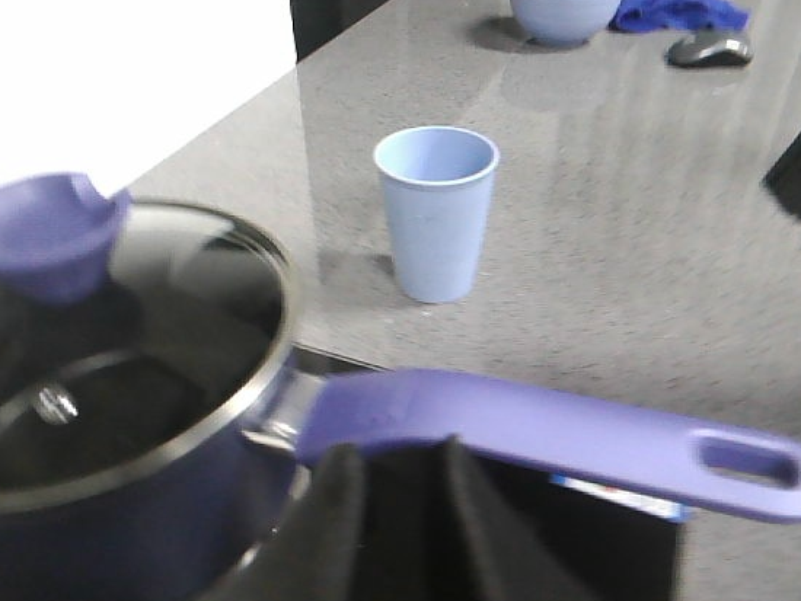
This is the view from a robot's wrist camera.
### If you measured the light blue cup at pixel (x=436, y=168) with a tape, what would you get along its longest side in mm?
126 mm.

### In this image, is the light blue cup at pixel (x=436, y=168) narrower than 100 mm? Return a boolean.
True

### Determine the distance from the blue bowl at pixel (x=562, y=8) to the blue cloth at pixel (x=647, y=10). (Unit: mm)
178 mm.

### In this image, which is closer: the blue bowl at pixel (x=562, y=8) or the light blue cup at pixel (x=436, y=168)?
The light blue cup.

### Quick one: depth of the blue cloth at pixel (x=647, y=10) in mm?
986 mm.

